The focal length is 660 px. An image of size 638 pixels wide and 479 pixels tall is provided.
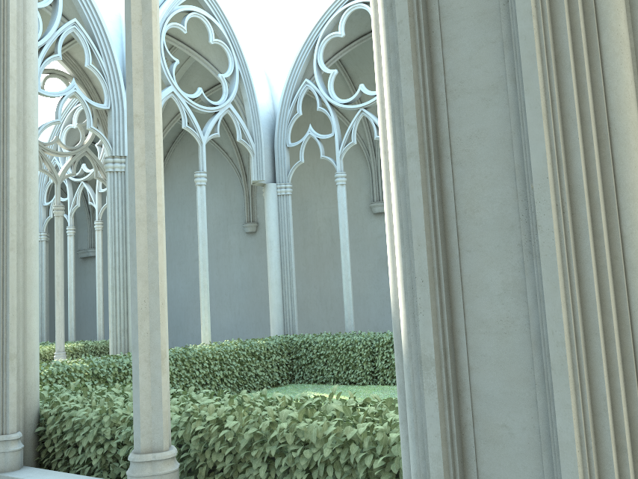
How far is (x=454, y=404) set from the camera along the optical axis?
6.81 feet

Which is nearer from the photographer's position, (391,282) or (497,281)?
(497,281)

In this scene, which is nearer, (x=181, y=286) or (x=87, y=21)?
(x=87, y=21)

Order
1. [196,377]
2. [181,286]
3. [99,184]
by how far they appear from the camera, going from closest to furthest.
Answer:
1. [196,377]
2. [99,184]
3. [181,286]

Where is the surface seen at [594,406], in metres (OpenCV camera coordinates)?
(0.77, 0.47, 1.85)

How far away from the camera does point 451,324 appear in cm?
212

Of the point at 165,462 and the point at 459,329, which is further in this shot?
the point at 165,462

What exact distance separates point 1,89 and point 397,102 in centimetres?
317

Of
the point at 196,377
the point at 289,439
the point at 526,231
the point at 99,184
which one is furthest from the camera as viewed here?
the point at 99,184

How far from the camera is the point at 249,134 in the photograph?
13478mm

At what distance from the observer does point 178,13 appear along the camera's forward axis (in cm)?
1245

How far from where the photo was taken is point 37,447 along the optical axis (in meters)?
4.47

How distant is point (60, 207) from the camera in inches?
595

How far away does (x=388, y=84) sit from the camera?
8.03 ft

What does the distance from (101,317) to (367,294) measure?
6.98 m

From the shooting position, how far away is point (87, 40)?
34.9 feet

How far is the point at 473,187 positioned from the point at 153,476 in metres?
2.17

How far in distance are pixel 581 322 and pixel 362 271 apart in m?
15.9

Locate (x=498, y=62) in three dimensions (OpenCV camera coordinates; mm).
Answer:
(570, -562, 2070)

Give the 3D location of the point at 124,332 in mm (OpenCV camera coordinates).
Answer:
(-3069, 1459, 10626)

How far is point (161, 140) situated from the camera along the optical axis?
11.8ft

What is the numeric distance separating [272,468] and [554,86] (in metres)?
2.41

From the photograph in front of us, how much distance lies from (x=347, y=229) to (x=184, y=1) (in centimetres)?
561
